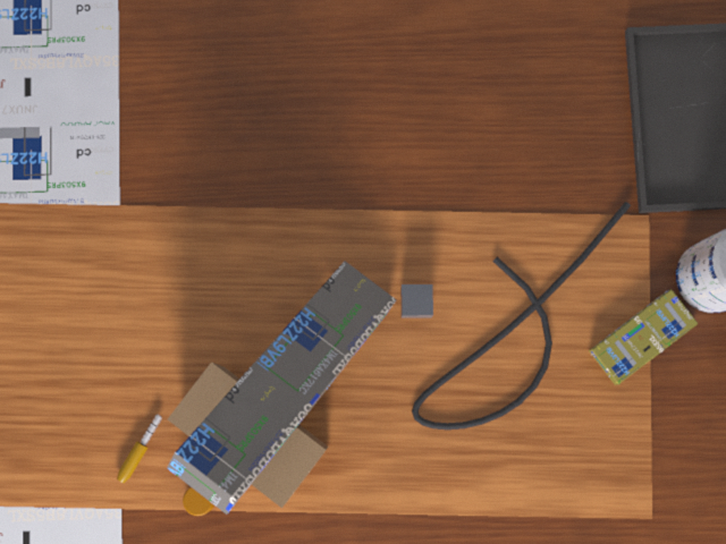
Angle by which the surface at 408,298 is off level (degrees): 0 deg
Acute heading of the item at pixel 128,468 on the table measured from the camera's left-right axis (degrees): 60 deg
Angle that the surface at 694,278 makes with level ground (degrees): 90 deg
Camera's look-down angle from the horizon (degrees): 83 deg
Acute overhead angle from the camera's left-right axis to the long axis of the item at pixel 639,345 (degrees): 37 deg
